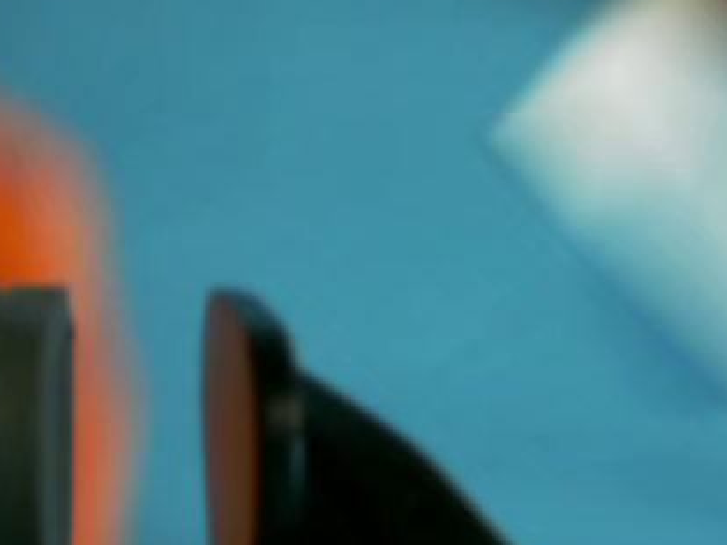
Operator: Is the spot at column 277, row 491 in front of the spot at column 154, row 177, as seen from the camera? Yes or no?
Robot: yes
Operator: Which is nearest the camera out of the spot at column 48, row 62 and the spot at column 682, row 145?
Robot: The spot at column 48, row 62 is closer to the camera.
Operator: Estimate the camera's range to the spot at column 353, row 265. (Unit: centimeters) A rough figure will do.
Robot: The depth is 23 cm.
